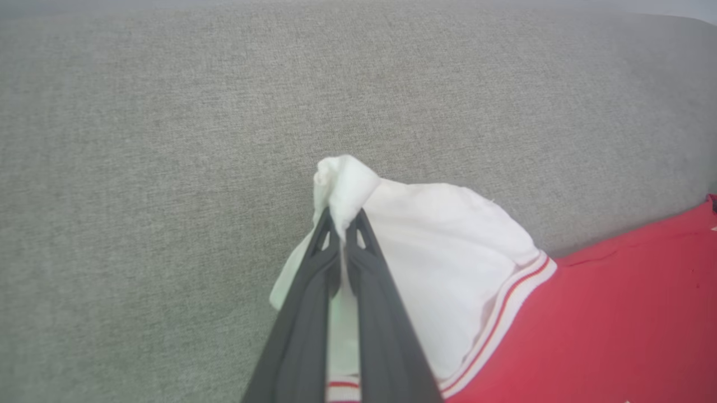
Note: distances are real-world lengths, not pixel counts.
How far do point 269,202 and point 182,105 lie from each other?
80mm

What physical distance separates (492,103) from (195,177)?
20.9 centimetres

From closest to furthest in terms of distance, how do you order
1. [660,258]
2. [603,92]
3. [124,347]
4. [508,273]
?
[124,347] → [508,273] → [660,258] → [603,92]

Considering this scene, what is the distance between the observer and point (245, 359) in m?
0.137

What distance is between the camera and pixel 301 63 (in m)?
0.187

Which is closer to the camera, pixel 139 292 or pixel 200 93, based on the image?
pixel 139 292

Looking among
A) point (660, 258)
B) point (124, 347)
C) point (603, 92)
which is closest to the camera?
point (124, 347)

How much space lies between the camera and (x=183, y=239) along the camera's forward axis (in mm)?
145

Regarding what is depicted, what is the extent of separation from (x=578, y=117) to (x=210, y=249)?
0.289m

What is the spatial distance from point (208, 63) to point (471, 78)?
187 mm

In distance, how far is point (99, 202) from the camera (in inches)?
5.57

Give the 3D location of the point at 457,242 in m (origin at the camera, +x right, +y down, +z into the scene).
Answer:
(0.056, 0.028, 0.153)

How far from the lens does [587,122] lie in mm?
222

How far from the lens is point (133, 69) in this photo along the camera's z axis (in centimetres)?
16.5

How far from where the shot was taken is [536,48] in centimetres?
23.7

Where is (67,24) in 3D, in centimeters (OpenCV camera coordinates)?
(-18.9, -11.0, 16.7)

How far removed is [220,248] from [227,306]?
0.030 m

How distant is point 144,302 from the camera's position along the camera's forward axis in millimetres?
135

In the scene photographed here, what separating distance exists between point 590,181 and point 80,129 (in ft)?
1.131

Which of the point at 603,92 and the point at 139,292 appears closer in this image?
the point at 139,292

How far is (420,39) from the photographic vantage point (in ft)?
0.700

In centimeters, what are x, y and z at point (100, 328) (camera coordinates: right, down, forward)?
(-12.6, 6.7, 12.9)

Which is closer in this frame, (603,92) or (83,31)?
(83,31)
